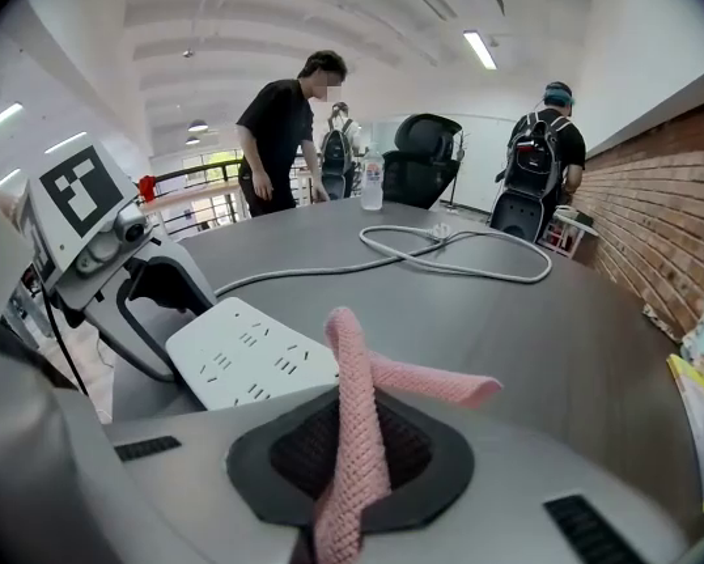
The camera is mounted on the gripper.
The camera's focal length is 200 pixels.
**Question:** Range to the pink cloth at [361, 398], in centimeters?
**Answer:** Close to 8.1cm.

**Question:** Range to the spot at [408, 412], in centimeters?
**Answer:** Close to 6.6cm.

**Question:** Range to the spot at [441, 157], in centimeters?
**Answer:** Close to 65.5cm.

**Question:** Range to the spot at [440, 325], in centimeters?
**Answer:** Close to 19.6cm.

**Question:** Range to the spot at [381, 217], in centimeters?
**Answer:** Close to 53.6cm.

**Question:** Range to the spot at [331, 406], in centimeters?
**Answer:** Close to 7.8cm.

